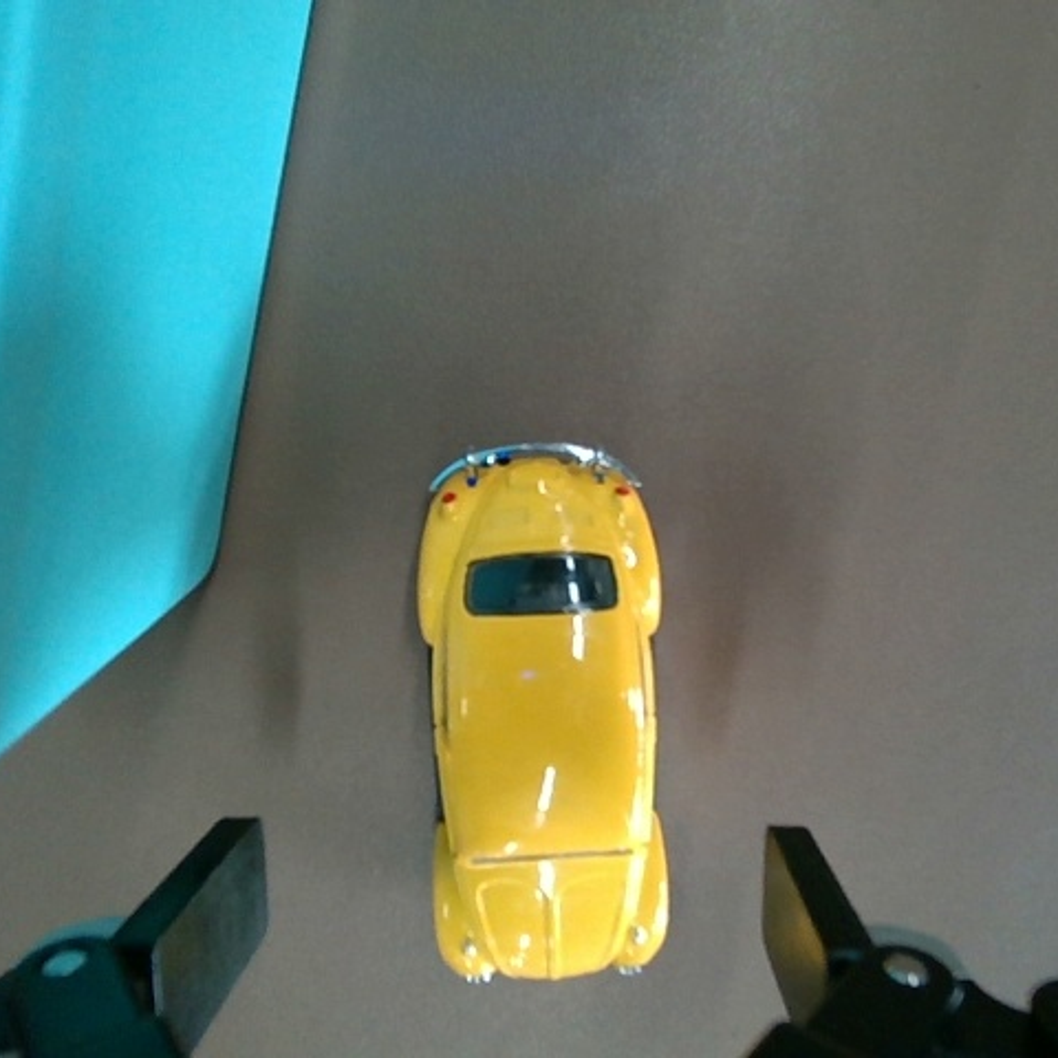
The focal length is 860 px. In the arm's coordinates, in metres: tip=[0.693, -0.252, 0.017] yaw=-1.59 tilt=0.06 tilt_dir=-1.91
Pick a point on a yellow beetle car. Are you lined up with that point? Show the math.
Yellow beetle car: at (541, 574)
Going straight down, the gripper lands at: (522, 840)
Error right in the picture ≈ 0.004 m
Error up in the picture ≈ 0.051 m
Picture right, in the arm's axes = (cos(yaw), sin(yaw)) = (cos(-1.59), sin(-1.59)) = (-0.019, -1.000)
Picture up, in the arm's axes = (-sin(yaw), cos(yaw)) = (1.000, -0.019)
Move = error right · picture right + error up · picture up = 0.004 · (-0.019, -1.000) + 0.051 · (1.000, -0.019) = (0.051, -0.005) m
New position = tip + move = (0.693, -0.252) + (0.051, -0.005) = (0.744, -0.257) m
Length of the move = √(0.051² + (-0.005)²) = 0.051 m
Lined up (within 0.02 m)? 0.051 ≥ 0.02, so no
